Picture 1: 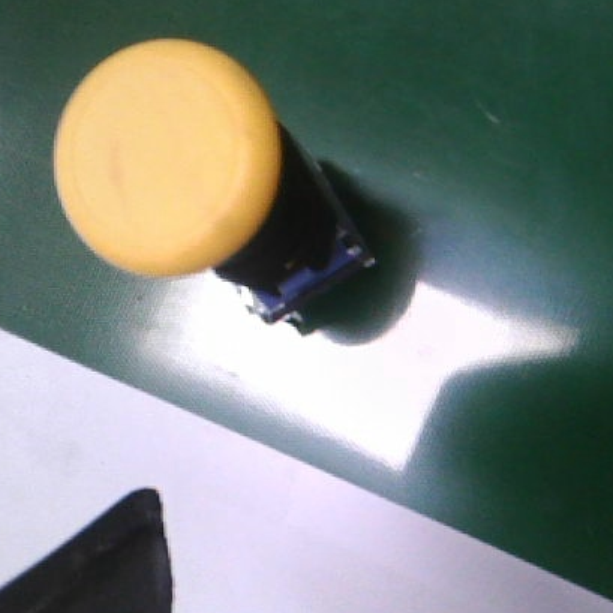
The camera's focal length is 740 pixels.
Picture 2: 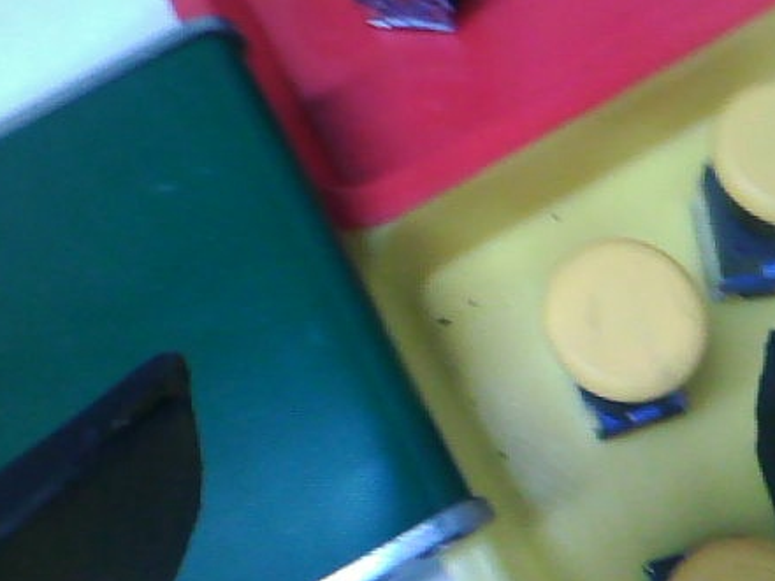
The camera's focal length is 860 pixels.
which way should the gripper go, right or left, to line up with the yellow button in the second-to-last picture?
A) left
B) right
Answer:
A) left
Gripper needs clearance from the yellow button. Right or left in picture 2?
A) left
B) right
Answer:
A) left
